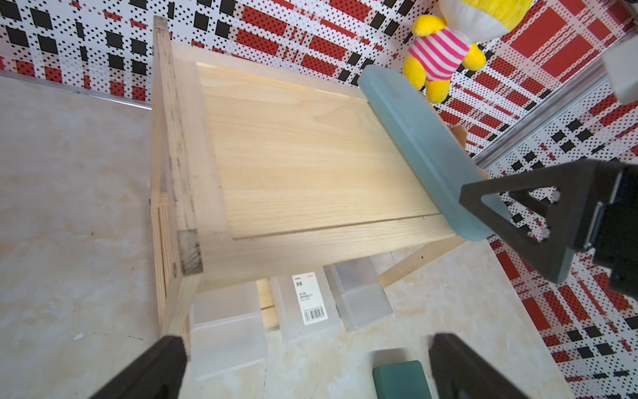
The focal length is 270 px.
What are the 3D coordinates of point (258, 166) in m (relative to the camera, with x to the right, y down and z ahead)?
(-0.040, -0.020, 0.175)

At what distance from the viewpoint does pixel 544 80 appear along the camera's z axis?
62.9 cm

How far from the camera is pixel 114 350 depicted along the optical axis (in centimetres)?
25.4

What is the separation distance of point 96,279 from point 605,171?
0.42 meters

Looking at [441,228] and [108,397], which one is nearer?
[108,397]

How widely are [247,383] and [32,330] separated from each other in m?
0.21

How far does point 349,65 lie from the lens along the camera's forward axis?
50.2 cm

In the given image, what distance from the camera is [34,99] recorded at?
1.123 ft

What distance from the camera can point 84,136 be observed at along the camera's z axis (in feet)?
1.14

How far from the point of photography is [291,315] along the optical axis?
309 millimetres

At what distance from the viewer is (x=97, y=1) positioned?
336mm

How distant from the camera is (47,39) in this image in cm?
35.5

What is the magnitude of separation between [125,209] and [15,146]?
14.1cm

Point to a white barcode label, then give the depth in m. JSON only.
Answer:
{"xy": [309, 299], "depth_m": 0.328}

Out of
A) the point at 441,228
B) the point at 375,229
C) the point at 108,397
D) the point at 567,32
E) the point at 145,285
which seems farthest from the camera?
the point at 567,32

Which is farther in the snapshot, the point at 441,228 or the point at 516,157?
the point at 516,157

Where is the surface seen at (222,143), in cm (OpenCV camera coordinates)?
(-6.3, -3.4, 17.0)

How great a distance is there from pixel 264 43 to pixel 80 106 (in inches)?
11.23
